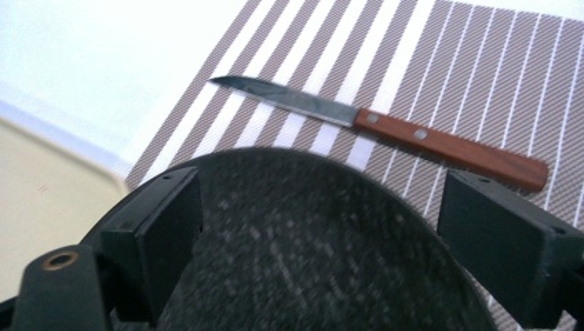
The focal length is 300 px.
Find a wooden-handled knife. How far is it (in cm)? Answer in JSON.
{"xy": [386, 127], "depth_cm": 16.7}
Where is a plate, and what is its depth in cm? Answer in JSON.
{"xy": [296, 200], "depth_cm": 15.0}
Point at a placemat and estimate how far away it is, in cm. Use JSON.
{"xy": [482, 69], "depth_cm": 18.3}
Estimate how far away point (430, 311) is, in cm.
12.2
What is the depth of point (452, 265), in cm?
12.2
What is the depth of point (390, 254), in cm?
13.3
